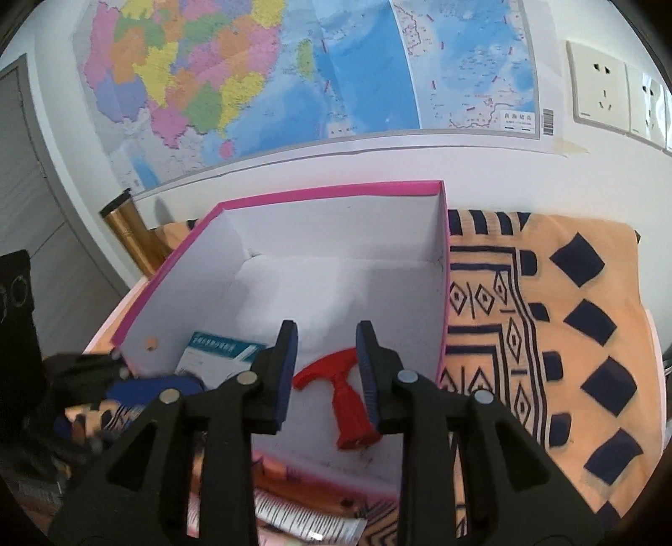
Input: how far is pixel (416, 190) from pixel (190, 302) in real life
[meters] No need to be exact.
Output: Just about 0.30 m.
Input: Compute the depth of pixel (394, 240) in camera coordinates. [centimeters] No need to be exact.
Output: Looks like 28 cm.
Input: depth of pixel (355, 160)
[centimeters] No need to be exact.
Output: Approximately 29 cm.
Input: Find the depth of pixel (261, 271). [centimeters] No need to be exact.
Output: Looks like 37 cm.
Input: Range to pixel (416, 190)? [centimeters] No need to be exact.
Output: About 22 cm from the camera.
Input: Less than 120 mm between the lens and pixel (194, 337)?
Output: Nope.
